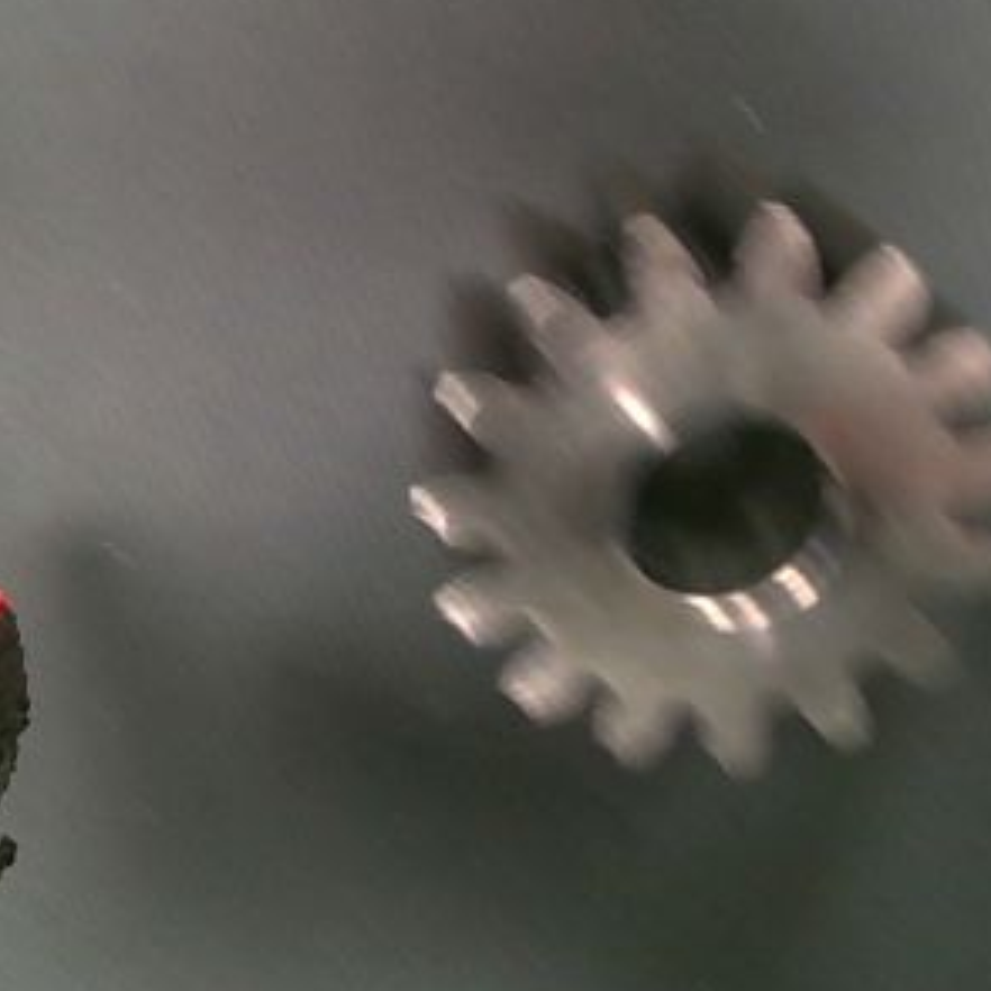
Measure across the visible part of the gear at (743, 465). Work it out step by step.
Physical size ~ 4.7 cm
Edge pixels: (512, 697), (924, 285)
Apparent size = sqrt((924 - 512)**2 + (697 - 285)**2) = 583 px
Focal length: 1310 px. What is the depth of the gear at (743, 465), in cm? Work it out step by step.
Distance from the camera = focal length * physical size / apparent size = 1310 * 4.7 / 583 = 10.6 cm
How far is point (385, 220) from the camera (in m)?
0.108
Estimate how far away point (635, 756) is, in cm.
12.3
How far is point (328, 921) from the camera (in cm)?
13.1
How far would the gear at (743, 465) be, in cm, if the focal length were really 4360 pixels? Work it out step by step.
Distance from the camera = focal length * physical size / apparent size = 4360 * 4.7 / 583 = 35.1 cm
